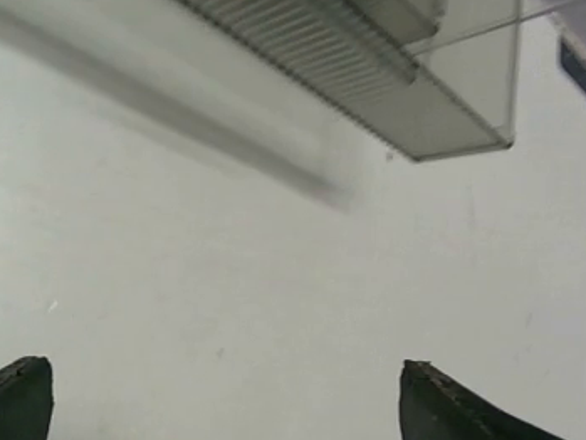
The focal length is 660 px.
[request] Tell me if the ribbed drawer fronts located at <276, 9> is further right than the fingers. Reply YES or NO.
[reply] YES
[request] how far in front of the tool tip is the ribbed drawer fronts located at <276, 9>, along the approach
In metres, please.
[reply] About 0.137 metres along the axis.
